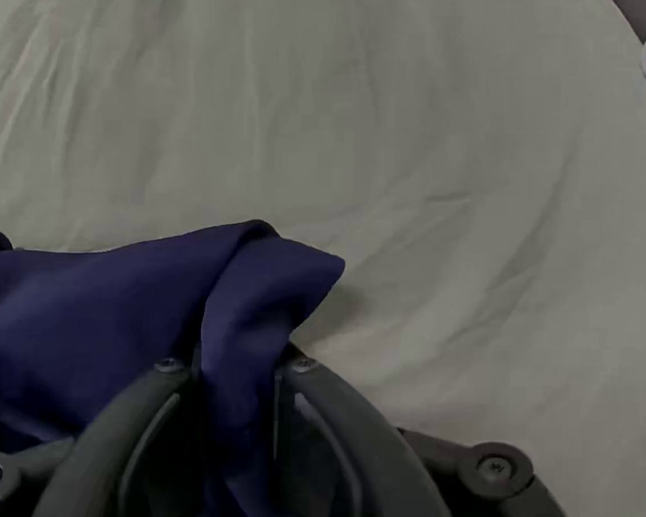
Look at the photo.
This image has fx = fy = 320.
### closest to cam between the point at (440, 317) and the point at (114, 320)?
point at (114, 320)

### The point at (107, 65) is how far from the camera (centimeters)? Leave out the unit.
12.2

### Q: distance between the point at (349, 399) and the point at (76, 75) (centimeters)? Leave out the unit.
19.9

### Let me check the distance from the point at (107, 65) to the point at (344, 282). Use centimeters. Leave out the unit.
16.3

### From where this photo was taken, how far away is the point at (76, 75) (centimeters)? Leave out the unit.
11.9

